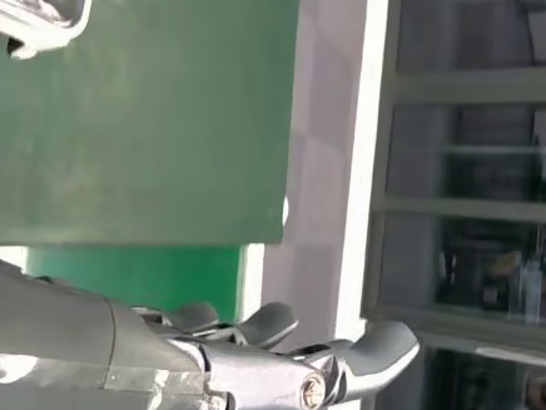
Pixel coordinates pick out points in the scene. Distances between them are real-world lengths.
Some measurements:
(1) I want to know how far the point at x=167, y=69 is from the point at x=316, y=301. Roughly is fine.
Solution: My estimate is 7 ft.
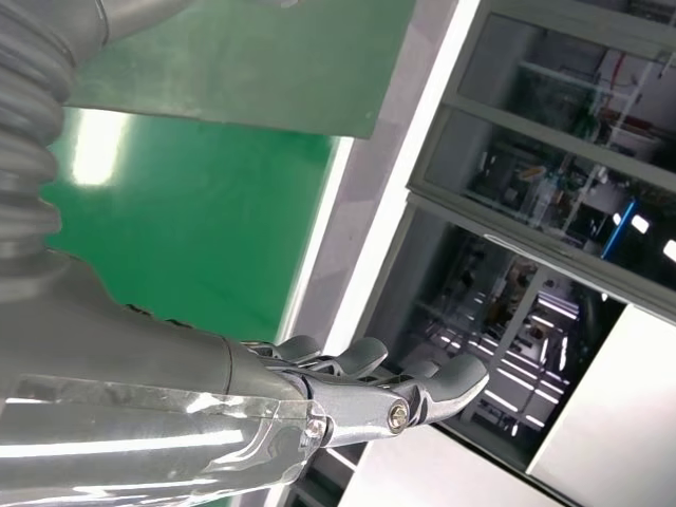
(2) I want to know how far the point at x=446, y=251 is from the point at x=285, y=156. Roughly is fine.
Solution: My estimate is 9 ft.
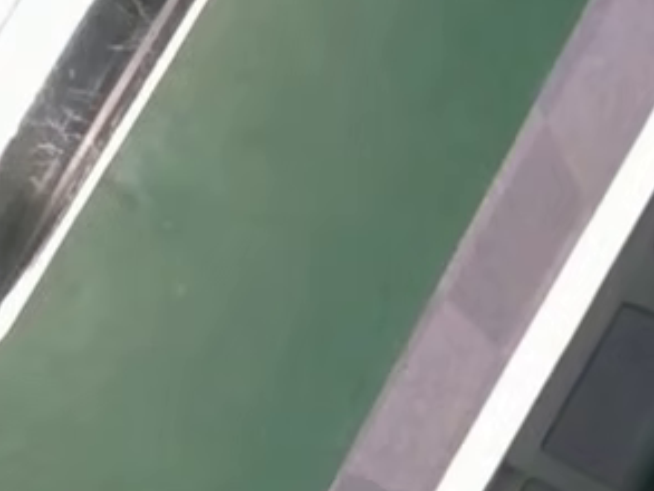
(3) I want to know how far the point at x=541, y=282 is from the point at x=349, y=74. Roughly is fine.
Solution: My estimate is 7 ft.
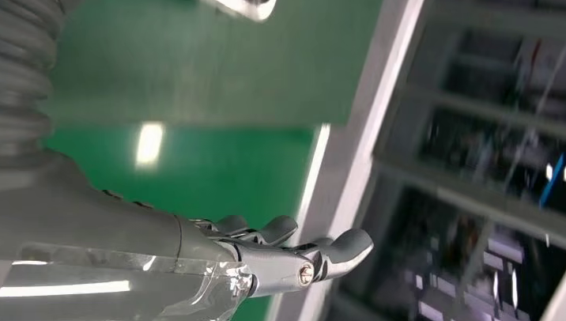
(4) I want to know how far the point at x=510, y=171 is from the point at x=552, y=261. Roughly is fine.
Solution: My estimate is 2 ft.
